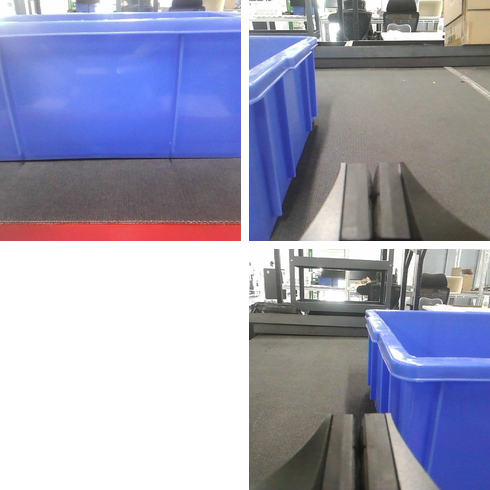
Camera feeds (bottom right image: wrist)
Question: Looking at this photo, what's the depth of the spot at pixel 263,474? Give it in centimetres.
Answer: Approx. 30 cm.

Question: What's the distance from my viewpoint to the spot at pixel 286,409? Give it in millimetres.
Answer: Approx. 448 mm.

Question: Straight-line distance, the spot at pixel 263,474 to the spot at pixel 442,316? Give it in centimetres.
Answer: Approx. 43 cm.

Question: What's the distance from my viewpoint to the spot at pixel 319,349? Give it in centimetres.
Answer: Approx. 82 cm.

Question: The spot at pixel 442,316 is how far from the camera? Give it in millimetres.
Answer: Approx. 518 mm.

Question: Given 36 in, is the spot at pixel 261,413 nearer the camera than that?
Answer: Yes.

